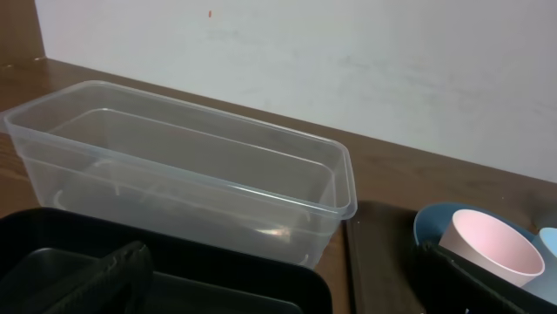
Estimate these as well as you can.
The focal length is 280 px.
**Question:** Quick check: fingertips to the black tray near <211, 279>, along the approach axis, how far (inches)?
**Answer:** roughly 4 in

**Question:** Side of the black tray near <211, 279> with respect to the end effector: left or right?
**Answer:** left

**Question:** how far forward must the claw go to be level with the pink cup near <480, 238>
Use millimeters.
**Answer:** roughly 146 mm

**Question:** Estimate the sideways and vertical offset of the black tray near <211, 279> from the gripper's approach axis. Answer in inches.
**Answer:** left: 2 in, down: 5 in

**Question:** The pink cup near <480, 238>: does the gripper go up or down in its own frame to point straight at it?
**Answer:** down

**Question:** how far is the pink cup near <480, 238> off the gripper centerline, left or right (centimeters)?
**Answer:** right: 20 cm

